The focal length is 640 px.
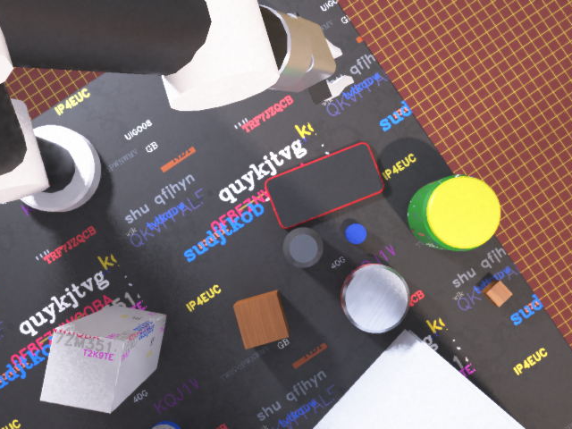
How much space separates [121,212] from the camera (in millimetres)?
830

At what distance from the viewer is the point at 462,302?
0.819 metres

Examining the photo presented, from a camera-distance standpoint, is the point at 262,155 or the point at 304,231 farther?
the point at 262,155

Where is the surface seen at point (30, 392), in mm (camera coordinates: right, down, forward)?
(-323, 226, 825)

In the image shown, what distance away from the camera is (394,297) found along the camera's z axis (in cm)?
78.6

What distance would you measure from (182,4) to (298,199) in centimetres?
43.4

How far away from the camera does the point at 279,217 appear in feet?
2.683

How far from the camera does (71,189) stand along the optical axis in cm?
79.7

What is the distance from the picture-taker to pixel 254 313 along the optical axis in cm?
76.9

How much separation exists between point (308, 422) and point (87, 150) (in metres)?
0.441

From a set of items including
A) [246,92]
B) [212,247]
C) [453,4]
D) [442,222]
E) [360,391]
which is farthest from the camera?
[453,4]

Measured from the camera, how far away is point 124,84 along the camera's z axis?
0.834 m

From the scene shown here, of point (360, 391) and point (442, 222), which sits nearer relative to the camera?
point (442, 222)

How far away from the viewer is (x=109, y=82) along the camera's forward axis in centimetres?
83.5

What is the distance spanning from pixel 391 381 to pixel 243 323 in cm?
18.9

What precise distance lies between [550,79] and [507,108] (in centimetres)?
14.0

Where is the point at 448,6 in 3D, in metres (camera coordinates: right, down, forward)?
(0.424, -0.544, 1.657)

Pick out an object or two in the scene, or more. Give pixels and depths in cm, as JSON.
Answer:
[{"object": "cap", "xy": [356, 233], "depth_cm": 80.7}, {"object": "cube", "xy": [261, 319], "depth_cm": 76.9}, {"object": "bottle", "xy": [303, 247], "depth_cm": 67.7}, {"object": "jar", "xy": [454, 214], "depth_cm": 69.9}]
